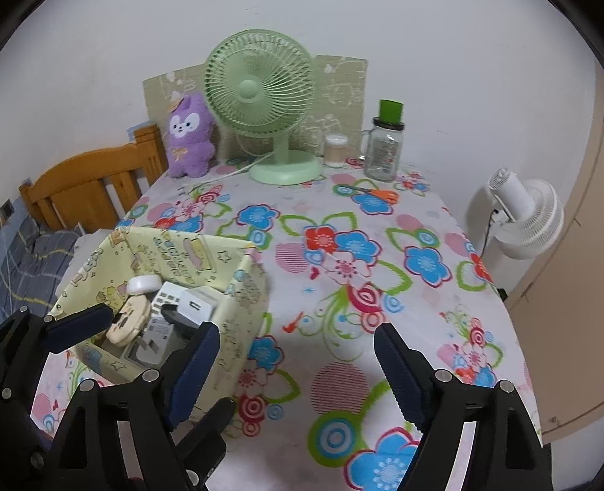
Give the depth of point (351, 430) relative to the camera. Give it in cm. No need to be exact.
about 17 centimetres
Need the camera-distance difference: point (97, 258) minus point (387, 425). Give it in cm. No need to be exact.
about 3 centimetres
depth of point (202, 67)
Give it in cm. No need to be exact.
about 45 centimetres
Point (194, 365): less than 10 centimetres from camera?
yes
Depth reading at point (370, 101) (cm)? No need to be exact.
about 53 centimetres
Please report the distance between the lens and point (123, 92). Give it in cm. No need to be exact.
about 46 centimetres
